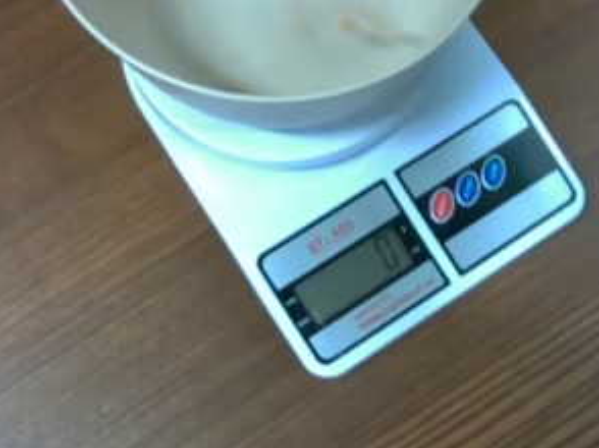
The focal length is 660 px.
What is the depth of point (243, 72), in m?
0.284
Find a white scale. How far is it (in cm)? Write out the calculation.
Position in the image: (367, 227)
Endpoints: (219, 231), (496, 55)
Size in the image = √((496 − 219)² + (231 − 55)²) = 328 px
True size ≈ 15.1 cm
Depth = focal length × true size / size in the image = 660 × 15.1 / 328 = 30.4 cm
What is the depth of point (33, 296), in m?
0.300
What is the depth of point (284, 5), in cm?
29.0
